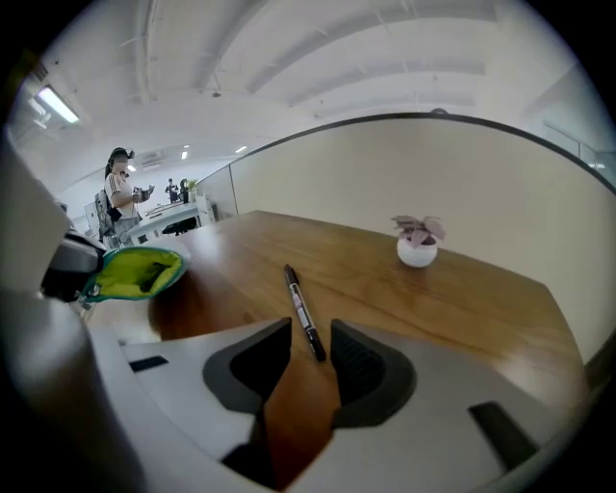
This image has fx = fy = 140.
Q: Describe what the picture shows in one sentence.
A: A wrist-camera view of a gripper over a wooden desk with a black marker, a small potted plant and a green-lined pouch, with a person standing in the office behind.
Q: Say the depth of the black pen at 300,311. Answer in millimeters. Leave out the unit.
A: 140
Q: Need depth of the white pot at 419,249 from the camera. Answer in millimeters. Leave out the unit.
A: 175
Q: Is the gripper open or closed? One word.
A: Open
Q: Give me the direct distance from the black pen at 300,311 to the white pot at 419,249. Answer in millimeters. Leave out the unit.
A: 178
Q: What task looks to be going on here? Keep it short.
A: Probably picking up a pen
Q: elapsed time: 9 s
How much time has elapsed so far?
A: 9 seconds
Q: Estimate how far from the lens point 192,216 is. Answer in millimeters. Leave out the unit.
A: 1015
